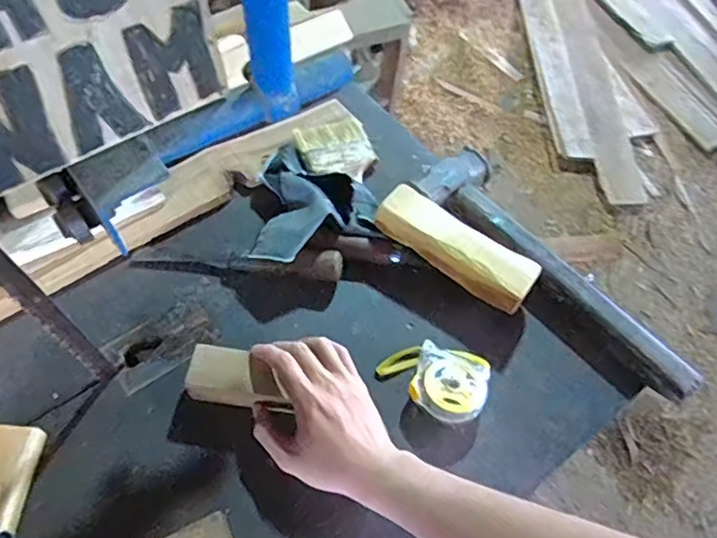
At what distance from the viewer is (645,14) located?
2.189 m

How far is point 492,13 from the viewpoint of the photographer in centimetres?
211.5

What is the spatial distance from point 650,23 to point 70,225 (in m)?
2.405

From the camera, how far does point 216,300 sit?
23.37 inches

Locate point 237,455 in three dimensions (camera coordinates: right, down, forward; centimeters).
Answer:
(-10.7, 16.6, 50.4)

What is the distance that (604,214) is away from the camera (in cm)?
169.2

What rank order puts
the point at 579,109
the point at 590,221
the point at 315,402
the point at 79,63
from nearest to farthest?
the point at 79,63 → the point at 315,402 → the point at 590,221 → the point at 579,109

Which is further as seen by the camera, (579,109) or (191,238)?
(579,109)

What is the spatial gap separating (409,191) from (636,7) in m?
2.108

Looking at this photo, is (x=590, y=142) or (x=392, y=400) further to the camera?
(x=590, y=142)

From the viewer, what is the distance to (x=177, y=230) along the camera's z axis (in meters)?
0.639

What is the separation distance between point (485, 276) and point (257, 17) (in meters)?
0.327

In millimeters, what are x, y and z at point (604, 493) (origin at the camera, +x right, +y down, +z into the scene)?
(539, 492, 1244)

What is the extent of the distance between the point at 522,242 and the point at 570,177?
4.146 ft

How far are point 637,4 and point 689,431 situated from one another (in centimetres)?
170.1

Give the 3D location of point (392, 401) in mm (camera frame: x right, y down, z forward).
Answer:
(33, 127, 541)

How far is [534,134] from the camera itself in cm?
185.3

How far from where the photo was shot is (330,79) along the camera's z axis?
439 millimetres

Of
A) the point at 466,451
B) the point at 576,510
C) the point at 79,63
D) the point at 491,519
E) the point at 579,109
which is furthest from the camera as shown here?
the point at 579,109

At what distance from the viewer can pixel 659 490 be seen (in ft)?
4.077

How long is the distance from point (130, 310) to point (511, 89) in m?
1.719

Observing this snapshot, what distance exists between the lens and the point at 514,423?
541 millimetres

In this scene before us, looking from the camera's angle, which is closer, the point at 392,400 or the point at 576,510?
the point at 392,400
